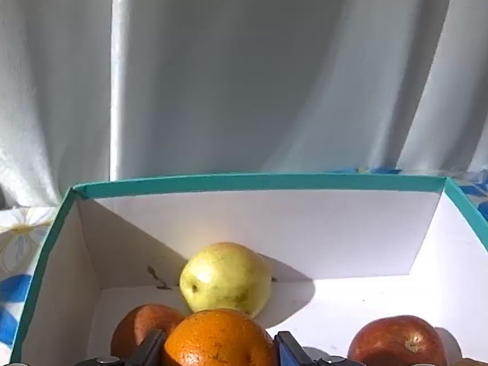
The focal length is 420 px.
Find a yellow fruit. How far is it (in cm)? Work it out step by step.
Location: (227, 275)
Endpoints: (180, 274), (271, 281)
Size in the image = sqrt((271 - 180)^2 + (281 - 274)^2) = 91 px
Actual size ≈ 6.6 cm
Depth = focal length * actual size / size in the image = 420 * 6.6 / 91 = 30.5 cm
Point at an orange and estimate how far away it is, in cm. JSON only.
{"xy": [221, 361], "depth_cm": 12.1}
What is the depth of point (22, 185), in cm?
40.8
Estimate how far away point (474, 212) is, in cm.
25.8
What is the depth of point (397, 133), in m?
0.457
